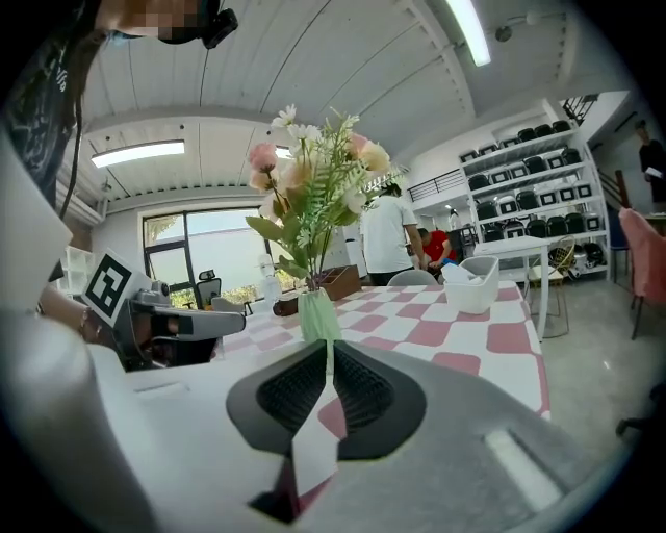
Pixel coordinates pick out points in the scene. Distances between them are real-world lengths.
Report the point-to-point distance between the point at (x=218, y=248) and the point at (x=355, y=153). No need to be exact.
3.8 m.
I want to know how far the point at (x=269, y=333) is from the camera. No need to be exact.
0.4 m.
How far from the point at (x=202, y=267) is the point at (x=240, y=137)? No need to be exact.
2.6 m.
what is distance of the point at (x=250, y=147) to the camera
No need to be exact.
1.9 m.
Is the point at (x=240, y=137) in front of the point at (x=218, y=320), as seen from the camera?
No.
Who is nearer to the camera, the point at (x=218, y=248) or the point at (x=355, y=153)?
The point at (x=355, y=153).
